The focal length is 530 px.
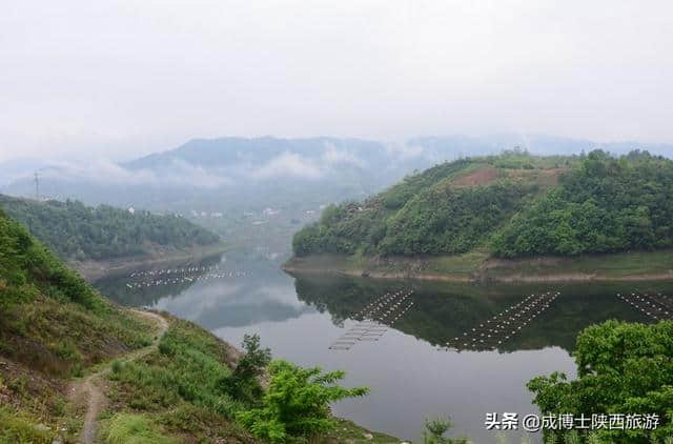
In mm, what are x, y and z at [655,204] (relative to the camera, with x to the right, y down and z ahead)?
(42598, -2316, 70250)

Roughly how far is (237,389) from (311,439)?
5.44 m

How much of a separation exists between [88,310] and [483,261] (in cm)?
5631

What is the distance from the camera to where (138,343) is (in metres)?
25.7

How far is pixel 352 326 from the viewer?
5453 centimetres

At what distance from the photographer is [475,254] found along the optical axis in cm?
7619

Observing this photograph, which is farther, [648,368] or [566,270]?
[566,270]

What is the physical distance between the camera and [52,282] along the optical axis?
2967cm

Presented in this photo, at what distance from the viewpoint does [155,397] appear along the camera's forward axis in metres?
16.6

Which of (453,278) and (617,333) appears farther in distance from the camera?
(453,278)

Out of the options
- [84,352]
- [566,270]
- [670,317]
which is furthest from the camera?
[566,270]

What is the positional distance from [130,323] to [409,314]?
107 ft

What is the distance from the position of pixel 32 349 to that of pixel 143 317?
842 inches

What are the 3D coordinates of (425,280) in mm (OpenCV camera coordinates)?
(12884, 8462, 76312)

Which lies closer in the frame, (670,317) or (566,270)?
(670,317)

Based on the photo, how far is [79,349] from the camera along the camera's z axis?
66.7 feet

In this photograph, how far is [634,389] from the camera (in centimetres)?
1541

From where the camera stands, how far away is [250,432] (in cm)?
1581

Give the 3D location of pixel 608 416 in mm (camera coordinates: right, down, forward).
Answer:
(7767, 5544, 15039)

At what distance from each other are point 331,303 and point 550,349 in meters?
32.3

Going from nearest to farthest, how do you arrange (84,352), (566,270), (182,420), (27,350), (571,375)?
(182,420)
(27,350)
(84,352)
(571,375)
(566,270)

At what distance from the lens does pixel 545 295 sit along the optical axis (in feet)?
196

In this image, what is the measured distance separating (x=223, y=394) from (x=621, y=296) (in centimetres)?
4905
